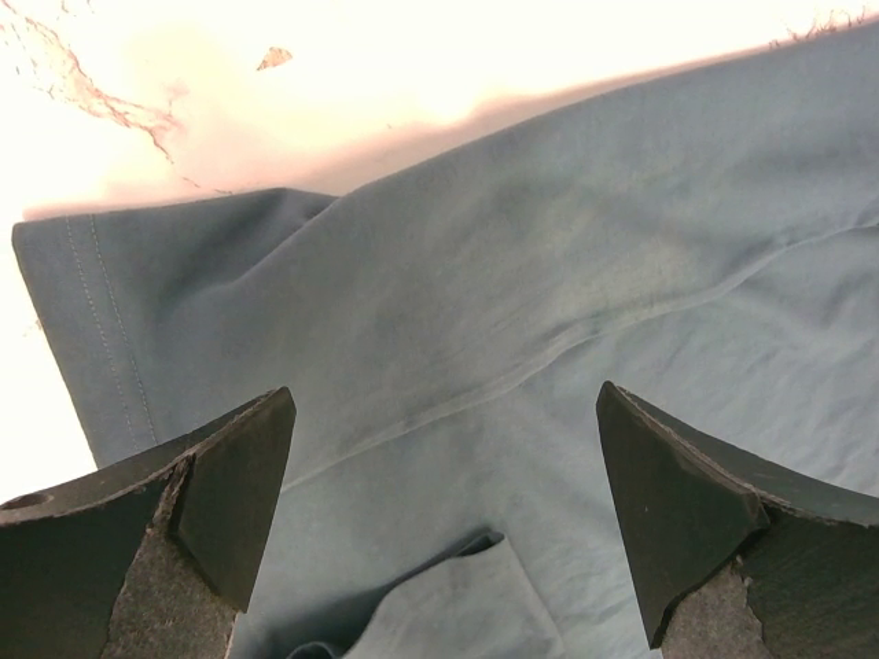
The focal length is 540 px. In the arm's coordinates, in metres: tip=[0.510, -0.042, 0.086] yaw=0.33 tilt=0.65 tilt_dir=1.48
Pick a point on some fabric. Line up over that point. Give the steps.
Fabric: pixel (666, 239)
Where the gripper would land: (390, 329)
Error right in the picture ≈ 0.129 m
Error up in the picture ≈ 0.031 m
Picture right, in the arm's axes = (cos(yaw), sin(yaw)) = (cos(0.33), sin(0.33)) = (0.946, 0.324)
Picture up, in the arm's axes = (-sin(yaw), cos(yaw)) = (-0.324, 0.946)
Move = error right * picture right + error up * picture up = 0.129 * (0.946, 0.324) + 0.031 * (-0.324, 0.946) = (0.112, 0.071) m
New position = tip + move = (0.510, -0.042) + (0.112, 0.071) = (0.622, 0.029) m
Length of the move = sqrt(0.112^2 + 0.071^2) = 0.133 m
Lined up before moving (within 0.02 m)? 0.133 >= 0.02, so no
